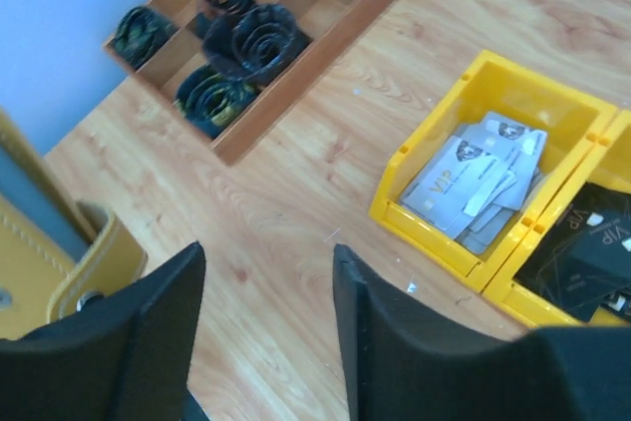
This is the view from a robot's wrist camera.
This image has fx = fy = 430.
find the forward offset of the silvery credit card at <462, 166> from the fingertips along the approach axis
About 8.0 in
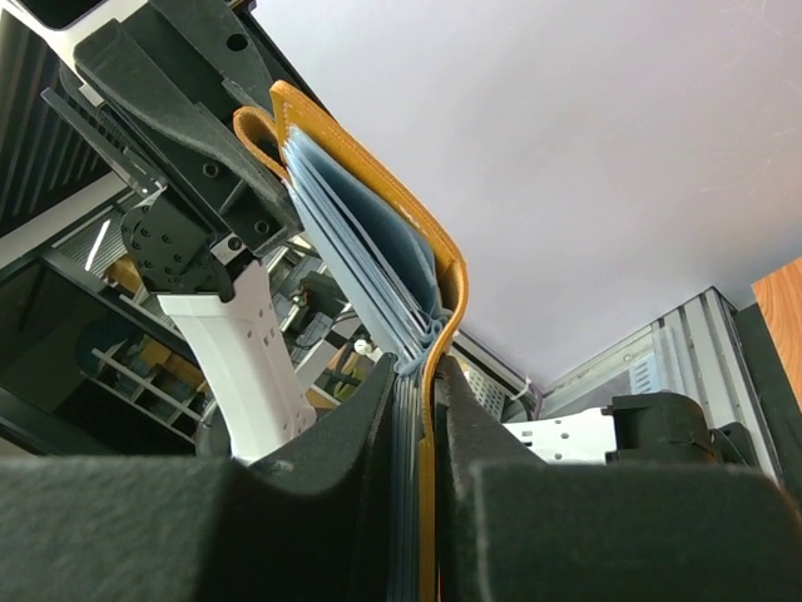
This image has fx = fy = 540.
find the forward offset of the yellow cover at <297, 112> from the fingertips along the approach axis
About 1.3 in
